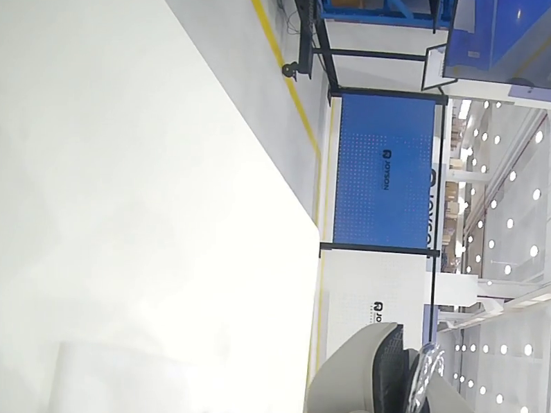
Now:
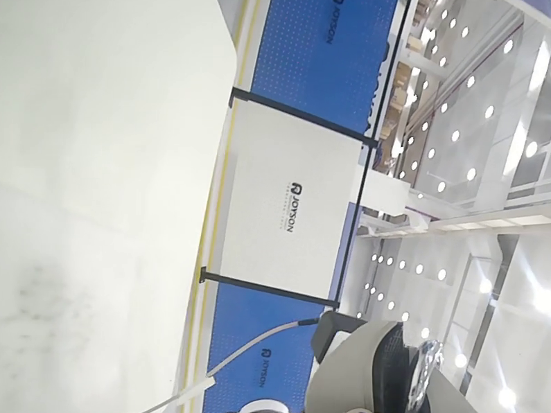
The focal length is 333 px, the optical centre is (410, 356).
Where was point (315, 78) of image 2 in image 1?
[380, 218]
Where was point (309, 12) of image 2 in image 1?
[367, 172]
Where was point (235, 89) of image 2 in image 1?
[321, 243]
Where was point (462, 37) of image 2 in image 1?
[496, 144]
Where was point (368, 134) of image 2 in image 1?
[430, 246]
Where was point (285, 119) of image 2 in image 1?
[363, 254]
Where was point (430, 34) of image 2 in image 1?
[468, 151]
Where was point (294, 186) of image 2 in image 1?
[376, 305]
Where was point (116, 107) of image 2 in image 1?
[246, 294]
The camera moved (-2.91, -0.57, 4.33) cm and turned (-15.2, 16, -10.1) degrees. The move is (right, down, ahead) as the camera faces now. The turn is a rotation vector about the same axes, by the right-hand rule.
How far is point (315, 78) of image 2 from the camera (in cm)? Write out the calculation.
Same point in image 1: (380, 218)
Lens distortion: too large to triangulate
Depth by eye: about 265.7 cm
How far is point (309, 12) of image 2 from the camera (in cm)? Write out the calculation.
Same point in image 1: (367, 172)
Lens distortion: too large to triangulate
Depth by eye: about 247.0 cm
